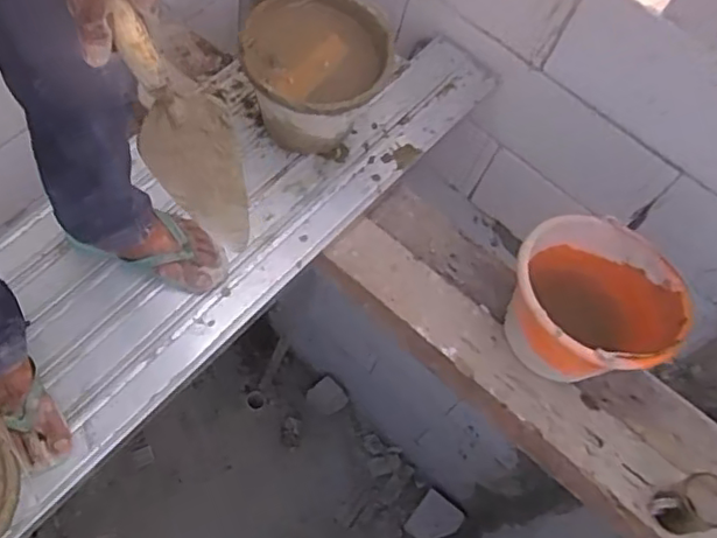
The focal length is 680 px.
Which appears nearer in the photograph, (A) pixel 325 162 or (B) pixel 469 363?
(B) pixel 469 363

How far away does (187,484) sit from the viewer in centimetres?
263.6

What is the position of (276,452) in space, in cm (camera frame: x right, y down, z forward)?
(-35.5, 77.0, 278.4)

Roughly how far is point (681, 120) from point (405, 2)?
21.01 inches

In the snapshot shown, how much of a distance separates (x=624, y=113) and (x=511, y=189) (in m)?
0.306

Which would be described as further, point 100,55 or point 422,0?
point 422,0

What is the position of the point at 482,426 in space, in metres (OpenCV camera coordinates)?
(0.373, 0.504, 2.200)

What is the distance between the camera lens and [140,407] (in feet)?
3.120

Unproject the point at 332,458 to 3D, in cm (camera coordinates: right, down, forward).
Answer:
(-12.2, 78.9, 279.5)

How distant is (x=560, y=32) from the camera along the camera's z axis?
1228mm

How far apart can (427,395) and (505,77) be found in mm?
1276

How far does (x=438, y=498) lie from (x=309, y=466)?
0.532m

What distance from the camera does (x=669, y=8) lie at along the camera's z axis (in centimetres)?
110.3

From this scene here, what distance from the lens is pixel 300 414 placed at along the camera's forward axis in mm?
2860

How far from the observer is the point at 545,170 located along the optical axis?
1410 millimetres

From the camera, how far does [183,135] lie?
0.615 meters

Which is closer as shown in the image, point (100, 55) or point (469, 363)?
point (100, 55)

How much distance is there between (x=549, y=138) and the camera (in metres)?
1.361

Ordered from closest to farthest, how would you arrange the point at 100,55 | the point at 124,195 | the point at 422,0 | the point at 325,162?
1. the point at 100,55
2. the point at 124,195
3. the point at 325,162
4. the point at 422,0

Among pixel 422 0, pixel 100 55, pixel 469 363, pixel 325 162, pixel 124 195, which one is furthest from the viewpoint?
pixel 422 0

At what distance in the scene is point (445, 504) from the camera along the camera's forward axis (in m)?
2.746

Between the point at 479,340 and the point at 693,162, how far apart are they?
17.79 inches

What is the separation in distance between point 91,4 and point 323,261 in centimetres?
68.9
